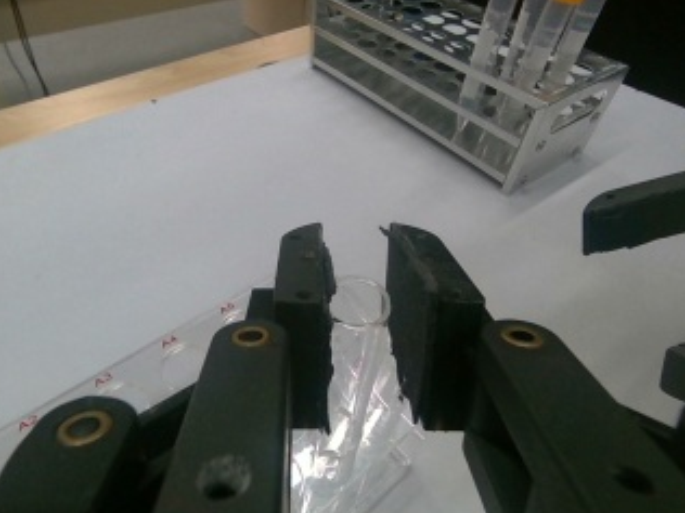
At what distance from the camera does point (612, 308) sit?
0.936ft

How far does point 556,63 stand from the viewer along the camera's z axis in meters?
0.342

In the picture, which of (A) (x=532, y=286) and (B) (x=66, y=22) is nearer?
(A) (x=532, y=286)

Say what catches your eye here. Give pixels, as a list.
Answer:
- clear rack (172, 356)
- glass tube (358, 323)

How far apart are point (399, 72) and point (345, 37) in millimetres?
74

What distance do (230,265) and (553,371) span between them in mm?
236

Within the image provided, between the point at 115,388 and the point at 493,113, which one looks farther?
the point at 493,113

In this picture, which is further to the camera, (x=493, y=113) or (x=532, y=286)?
(x=493, y=113)

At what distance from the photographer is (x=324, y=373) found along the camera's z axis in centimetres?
8.3

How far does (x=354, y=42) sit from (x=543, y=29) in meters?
0.160

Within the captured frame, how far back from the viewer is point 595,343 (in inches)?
10.51

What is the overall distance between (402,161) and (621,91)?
269mm

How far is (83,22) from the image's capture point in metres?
1.300

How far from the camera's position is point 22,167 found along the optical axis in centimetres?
32.6

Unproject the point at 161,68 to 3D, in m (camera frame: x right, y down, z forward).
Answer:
(-0.194, -0.202, 0.489)

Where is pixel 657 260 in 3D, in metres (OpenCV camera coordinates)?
(0.203, 0.003, 0.318)

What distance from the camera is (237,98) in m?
0.417

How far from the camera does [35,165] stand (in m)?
0.330
